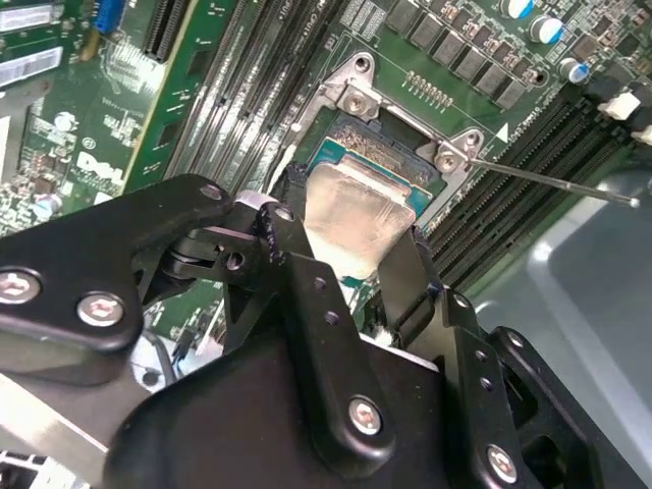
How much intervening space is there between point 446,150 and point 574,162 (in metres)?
0.06

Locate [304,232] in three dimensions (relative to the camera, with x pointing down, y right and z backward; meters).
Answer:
(-0.003, -0.005, -0.110)

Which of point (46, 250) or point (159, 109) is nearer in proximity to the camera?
point (46, 250)

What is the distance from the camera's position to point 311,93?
15.8 cm

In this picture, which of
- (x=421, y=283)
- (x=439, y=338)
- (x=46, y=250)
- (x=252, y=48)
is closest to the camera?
(x=46, y=250)

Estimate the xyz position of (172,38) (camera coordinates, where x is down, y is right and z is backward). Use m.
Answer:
(-0.072, -0.053, -0.141)

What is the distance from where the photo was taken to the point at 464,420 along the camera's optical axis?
0.238 feet

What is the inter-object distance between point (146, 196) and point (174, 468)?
6.0 cm

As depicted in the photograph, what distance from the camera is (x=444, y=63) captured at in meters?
0.15

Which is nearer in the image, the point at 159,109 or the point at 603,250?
the point at 159,109

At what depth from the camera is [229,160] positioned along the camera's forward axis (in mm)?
174

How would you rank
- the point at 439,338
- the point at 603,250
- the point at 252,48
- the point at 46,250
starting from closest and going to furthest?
the point at 46,250 < the point at 439,338 < the point at 252,48 < the point at 603,250

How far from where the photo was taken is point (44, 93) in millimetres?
137

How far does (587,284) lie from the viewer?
0.17 metres

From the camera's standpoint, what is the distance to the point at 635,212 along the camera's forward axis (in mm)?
165

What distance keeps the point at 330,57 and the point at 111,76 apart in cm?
8.6

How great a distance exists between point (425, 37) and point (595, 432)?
0.427 ft

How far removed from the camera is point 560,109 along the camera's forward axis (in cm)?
15.9

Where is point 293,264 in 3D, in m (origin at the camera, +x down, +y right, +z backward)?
(0.005, -0.007, -0.089)

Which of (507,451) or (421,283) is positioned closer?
(507,451)

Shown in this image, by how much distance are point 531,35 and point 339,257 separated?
106 millimetres

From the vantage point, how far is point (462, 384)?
0.08m

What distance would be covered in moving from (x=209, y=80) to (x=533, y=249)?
16.7cm
